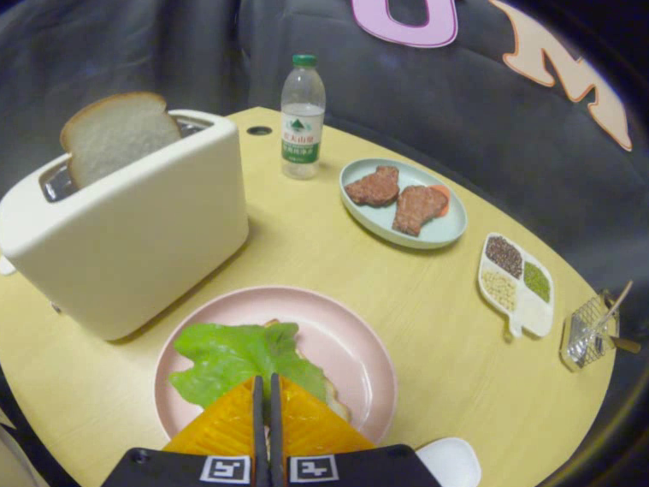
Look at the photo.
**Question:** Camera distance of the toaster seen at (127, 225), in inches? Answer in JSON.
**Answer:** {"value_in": 6}

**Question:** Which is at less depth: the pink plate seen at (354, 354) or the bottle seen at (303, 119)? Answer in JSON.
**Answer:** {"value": "pink plate"}

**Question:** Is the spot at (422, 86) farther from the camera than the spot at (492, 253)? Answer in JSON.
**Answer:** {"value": true}

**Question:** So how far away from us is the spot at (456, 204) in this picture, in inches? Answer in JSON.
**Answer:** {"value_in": 16}

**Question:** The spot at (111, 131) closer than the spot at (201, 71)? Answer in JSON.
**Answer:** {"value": true}

